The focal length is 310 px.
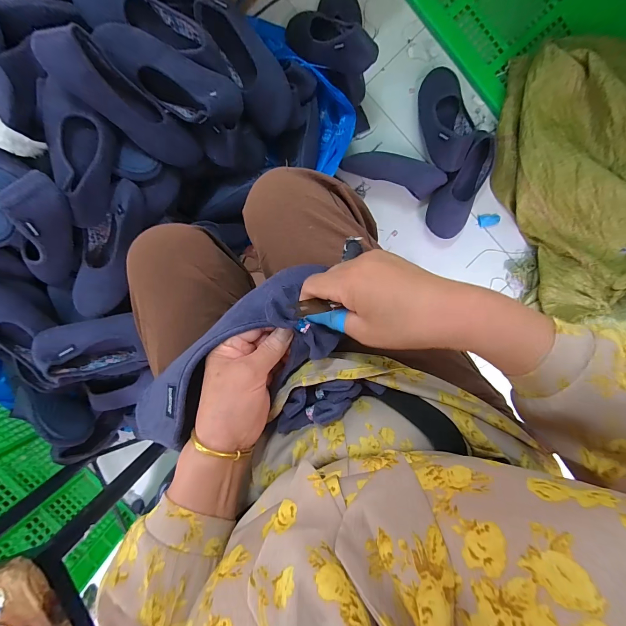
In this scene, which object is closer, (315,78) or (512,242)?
(315,78)

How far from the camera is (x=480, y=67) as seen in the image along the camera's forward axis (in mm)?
740

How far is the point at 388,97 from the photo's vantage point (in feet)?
2.525

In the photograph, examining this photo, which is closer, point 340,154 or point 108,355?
point 108,355

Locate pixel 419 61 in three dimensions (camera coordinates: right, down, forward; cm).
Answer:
(25.9, -60.9, 75.2)

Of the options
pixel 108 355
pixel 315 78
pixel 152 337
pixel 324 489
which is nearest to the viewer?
pixel 324 489

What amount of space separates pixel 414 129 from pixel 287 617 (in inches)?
35.38

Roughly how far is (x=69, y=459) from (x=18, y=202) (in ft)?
1.756

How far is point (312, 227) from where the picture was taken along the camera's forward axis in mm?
319

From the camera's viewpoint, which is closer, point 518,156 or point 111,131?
point 111,131

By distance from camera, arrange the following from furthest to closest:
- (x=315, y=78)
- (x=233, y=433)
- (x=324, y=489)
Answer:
(x=315, y=78), (x=233, y=433), (x=324, y=489)

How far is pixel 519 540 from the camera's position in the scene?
0.151m

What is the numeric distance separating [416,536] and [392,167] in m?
0.738

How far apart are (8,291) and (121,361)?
0.815 feet

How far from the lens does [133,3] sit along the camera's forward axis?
0.529 meters

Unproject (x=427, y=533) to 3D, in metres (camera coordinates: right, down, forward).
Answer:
(0.062, 0.120, 0.169)

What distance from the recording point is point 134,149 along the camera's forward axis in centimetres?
57.9

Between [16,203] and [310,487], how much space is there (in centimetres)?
55.8

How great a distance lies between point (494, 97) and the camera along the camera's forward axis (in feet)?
2.441

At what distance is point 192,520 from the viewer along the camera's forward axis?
9.59 inches

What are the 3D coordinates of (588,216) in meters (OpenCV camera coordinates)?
(0.611, -0.213, 0.690)

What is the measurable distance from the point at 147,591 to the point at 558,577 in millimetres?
254

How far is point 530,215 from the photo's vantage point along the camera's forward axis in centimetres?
73.9
